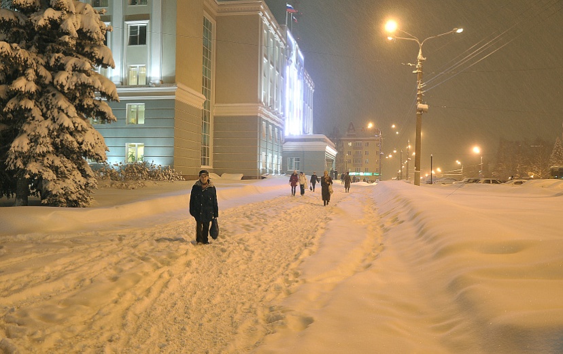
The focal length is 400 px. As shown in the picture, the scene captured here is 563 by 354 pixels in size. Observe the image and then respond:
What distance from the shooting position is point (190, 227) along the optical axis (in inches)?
496

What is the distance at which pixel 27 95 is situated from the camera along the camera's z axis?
521 inches

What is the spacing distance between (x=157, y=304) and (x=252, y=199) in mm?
18330

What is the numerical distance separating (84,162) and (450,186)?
35.9 meters

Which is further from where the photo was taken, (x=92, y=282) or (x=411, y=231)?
(x=411, y=231)

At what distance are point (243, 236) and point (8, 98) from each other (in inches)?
375

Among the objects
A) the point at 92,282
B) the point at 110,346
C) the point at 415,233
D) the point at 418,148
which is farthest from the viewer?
the point at 418,148

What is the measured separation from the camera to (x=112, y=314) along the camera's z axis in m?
5.15

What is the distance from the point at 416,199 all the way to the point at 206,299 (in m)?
11.6

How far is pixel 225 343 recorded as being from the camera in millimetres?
4258

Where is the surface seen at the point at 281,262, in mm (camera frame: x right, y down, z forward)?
(7, 1725, 8047)

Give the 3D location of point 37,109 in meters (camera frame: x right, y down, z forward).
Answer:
(-8.14, -2.26, 13.30)

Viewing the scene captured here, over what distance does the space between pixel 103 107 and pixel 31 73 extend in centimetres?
247

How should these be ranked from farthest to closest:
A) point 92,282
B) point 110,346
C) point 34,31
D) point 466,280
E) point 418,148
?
point 418,148, point 34,31, point 92,282, point 466,280, point 110,346

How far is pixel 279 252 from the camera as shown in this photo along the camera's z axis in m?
8.95

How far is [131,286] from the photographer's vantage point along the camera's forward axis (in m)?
6.38

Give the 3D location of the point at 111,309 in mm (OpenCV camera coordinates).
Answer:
(-2277, 1768, 5320)

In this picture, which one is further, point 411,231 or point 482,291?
point 411,231

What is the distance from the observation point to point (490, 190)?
2662 centimetres

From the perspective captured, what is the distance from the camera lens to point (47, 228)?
11.2m

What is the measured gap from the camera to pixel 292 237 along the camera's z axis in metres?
10.9

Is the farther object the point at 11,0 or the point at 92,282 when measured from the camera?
the point at 11,0

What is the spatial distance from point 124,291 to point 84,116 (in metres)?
11.5
